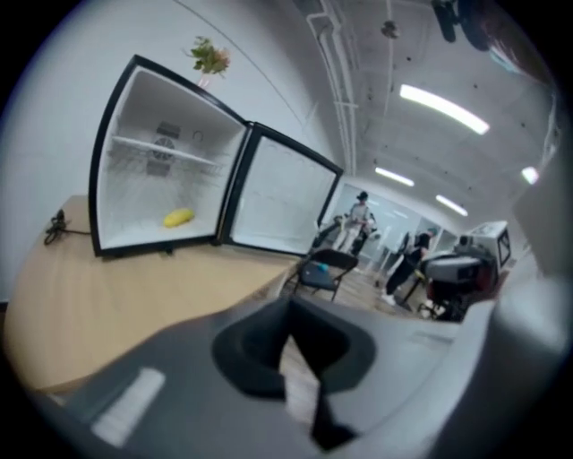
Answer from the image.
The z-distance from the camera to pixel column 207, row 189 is 0.47 metres.
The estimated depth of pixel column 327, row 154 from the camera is 2.97 metres.
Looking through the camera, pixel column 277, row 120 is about 1.34 metres away.
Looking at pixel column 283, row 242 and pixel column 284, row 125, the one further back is pixel column 284, row 125.
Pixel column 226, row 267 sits 0.40 metres from the camera.
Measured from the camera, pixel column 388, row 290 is 2.02 metres away.
